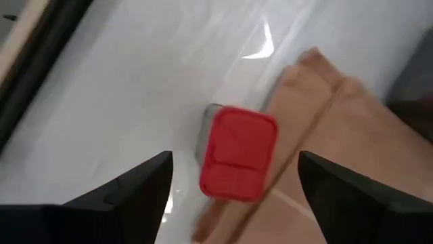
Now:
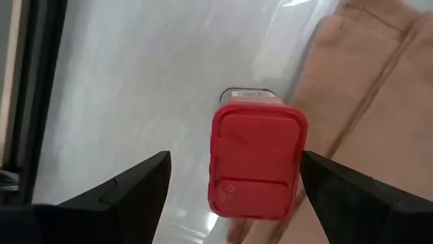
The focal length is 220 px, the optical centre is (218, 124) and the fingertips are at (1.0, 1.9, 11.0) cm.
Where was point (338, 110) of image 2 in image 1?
[292, 133]
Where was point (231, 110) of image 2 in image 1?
[229, 111]
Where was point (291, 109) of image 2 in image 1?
[270, 116]
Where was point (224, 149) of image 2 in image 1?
[221, 139]
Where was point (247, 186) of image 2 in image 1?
[234, 169]
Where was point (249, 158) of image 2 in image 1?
[237, 147]
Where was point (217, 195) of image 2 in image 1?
[208, 177]
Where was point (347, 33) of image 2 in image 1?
[302, 80]
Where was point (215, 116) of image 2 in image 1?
[216, 114]
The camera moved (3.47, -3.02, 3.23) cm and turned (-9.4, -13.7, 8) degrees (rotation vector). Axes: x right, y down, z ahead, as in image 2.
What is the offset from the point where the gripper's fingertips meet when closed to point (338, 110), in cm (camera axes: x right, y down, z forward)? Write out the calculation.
Same point in image 1: (292, 133)
Lens distortion: small
Corrected for the turn = (292, 133) rotated by (9.4, 13.7, -8) degrees = (356, 80)
Shift in y = 80 - 110 = -30 px
Pixels from centre = 80 - 124 = -44 px
Depth = (focal length * move down - pixels from centre * move ahead) / shift = (220 * (-3.02) - (-44) * 3.23) / (-30) = (-664.4 - (-142.12)) / (-30) = -522.28 / (-30) = 17.4 cm
Right of the camera = (x - centre x) * depth / focal length = (338 - 218) * 17.4 / 220 = 9.5 cm
Down from the camera = (y - centre y) * depth / focal length = (110 - 124) * 17.4 / 220 = -1.1 cm
Offset = (right, down, depth) - fingertips = (9.5, -1.1, 17.4) - (1.0, 1.9, 11.0) = (8.5, -3.0, 6.4) cm
If I closed now, would that point be between the fingertips? no
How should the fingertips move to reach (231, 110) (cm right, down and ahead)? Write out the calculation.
Same point in image 1: (229, 111)
Lens distortion: small
Corrected for the turn = (229, 111) rotated by (9.4, 13.7, -8) degrees = (280, 67)
Shift in x = 280 - 231 = 49 px
Pixels from centre = 280 - 218 = 62 px
Depth = (focal length * move right - pixels from centre * move ahead) / shift = (220 * 3.47 - 62 * 3.23) / 49 = (763.4 - 200.26) / 49 = 563.14 / 49 = 11.5 cm
Right of the camera = (x - centre x) * depth / focal length = (231 - 218) * 11.5 / 220 = 0.7 cm
Down from the camera = (y - centre y) * depth / focal length = (110 - 124) * 11.5 / 220 = -0.7 cm
Offset = (right, down, depth) - fingertips = (0.7, -0.7, 11.5) - (1.0, 1.9, 11.0) = (-0.3, -2.6, 0.5) cm
If I closed now, would that point be between the fingertips? no
